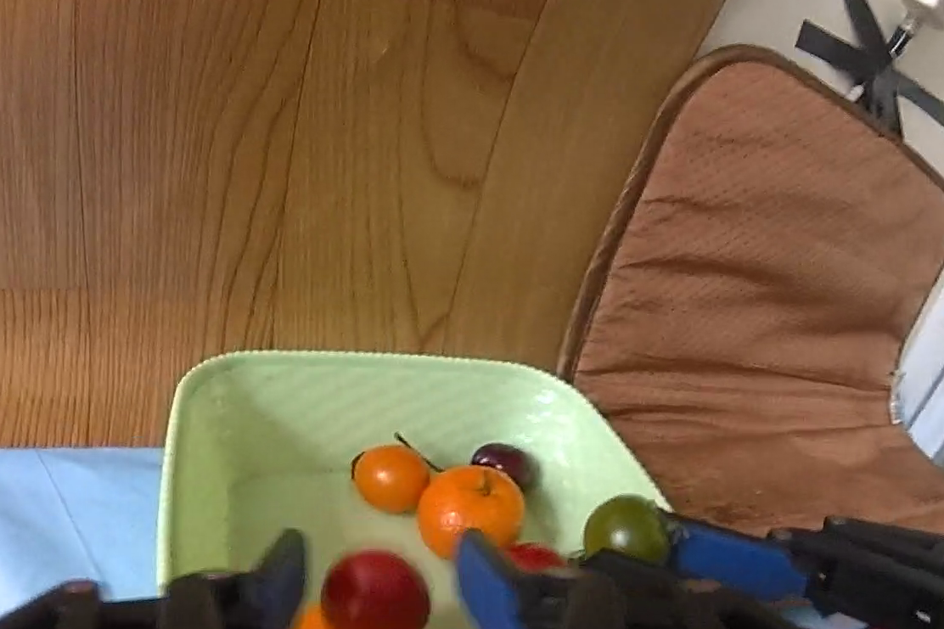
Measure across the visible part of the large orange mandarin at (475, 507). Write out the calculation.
Actual size ~ 4.0 cm
Edge pixels: (418, 520), (523, 498)
Size in pixels = sqrt((523 - 418)**2 + (520 - 498)**2) = 107 px
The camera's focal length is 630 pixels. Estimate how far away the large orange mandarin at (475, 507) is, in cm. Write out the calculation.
Depth = focal length * actual size / size in pixels = 630 * 4.0 / 107 = 23.6 cm
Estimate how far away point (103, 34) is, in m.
0.183
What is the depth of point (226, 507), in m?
0.237
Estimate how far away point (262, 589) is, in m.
0.111
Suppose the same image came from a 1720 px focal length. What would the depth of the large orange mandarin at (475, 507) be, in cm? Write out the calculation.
Depth = focal length * actual size / size in pixels = 1720 * 4.0 / 107 = 64.3 cm
